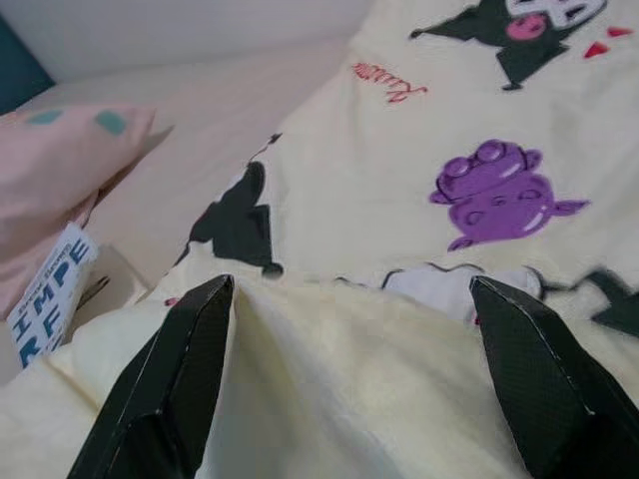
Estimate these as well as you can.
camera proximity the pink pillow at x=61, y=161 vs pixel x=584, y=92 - pixel x=584, y=92
